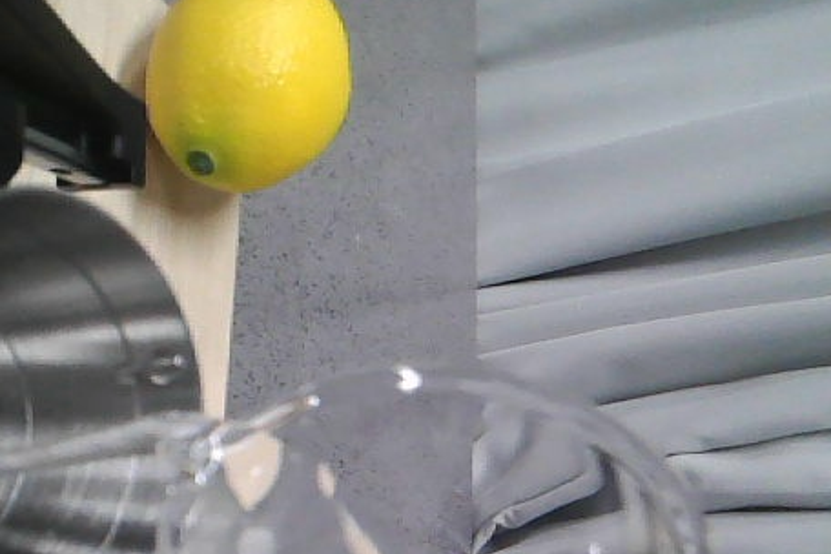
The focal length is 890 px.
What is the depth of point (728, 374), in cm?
59.5
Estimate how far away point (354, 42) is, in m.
0.512
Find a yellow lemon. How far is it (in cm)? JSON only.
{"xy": [246, 75], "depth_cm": 26.6}
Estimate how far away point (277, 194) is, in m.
0.414
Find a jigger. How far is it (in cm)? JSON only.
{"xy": [20, 432], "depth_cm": 11.8}
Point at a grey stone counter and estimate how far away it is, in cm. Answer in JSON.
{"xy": [367, 248], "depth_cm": 50.1}
